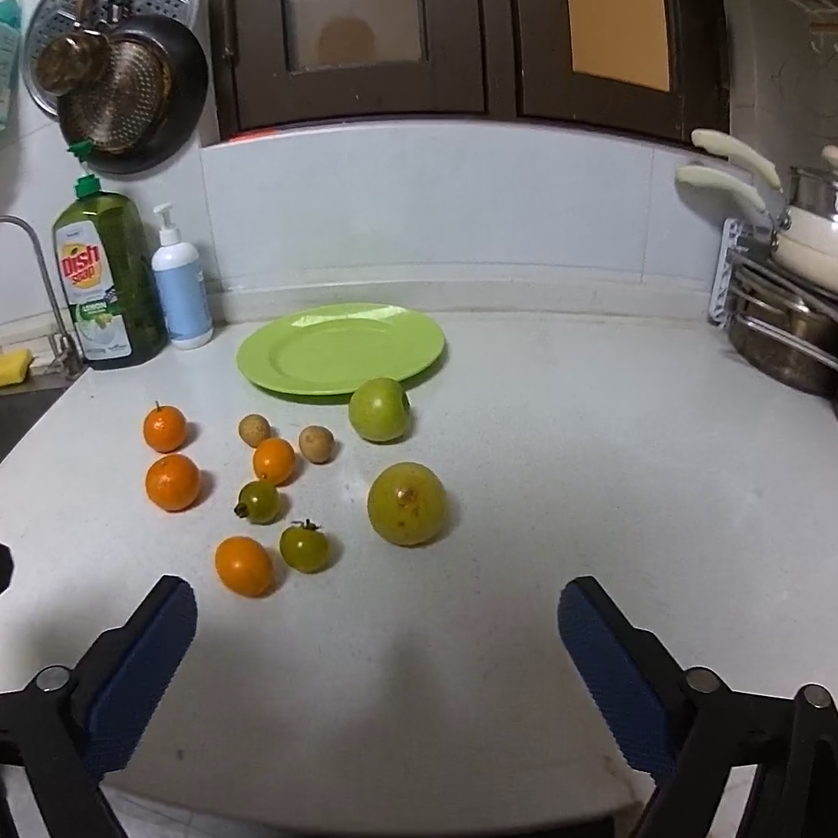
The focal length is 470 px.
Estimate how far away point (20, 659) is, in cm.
21.3
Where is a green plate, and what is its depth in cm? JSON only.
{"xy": [313, 352], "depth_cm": 51.0}
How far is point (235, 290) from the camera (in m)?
0.600
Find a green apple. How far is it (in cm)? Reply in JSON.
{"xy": [381, 404], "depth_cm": 35.3}
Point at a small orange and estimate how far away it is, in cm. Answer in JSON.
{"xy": [172, 480], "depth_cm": 30.8}
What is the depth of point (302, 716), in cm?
20.1
